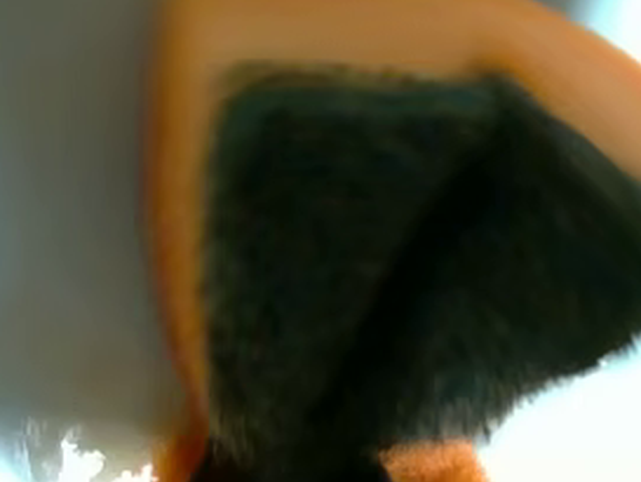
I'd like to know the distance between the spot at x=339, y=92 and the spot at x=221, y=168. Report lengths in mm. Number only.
15

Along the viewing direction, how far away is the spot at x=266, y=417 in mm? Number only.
76

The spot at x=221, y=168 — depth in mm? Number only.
81

